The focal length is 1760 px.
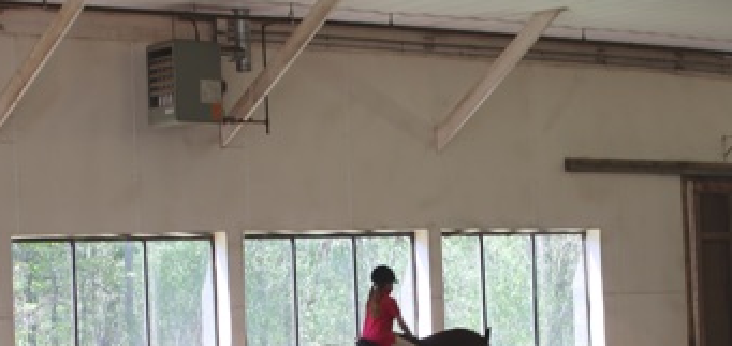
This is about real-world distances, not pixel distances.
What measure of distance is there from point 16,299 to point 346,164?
9.62ft

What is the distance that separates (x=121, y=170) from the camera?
1300 centimetres

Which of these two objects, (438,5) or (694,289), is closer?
(438,5)

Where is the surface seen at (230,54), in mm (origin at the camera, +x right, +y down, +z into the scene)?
(-1021, -891, 13411)

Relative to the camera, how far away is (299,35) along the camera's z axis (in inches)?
502

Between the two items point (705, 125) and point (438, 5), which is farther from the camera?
point (705, 125)

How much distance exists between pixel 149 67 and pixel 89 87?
48 cm

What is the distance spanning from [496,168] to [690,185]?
2343 mm

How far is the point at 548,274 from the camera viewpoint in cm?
1554

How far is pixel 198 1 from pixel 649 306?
5.51 m

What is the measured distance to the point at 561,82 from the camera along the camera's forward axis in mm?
15539

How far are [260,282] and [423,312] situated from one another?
1.54 m

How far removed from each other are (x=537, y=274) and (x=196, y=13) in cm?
407

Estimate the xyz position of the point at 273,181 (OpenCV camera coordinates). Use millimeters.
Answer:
(-715, 67, 13708)

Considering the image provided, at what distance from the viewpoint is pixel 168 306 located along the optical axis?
13.3 m

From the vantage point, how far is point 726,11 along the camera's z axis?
13827mm

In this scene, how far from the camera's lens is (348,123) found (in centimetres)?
1415

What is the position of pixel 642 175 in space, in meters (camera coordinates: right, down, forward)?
(2.53, 0.02, 16.07)

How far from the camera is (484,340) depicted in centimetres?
1315

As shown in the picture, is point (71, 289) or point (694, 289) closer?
point (71, 289)

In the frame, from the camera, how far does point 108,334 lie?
42.8ft
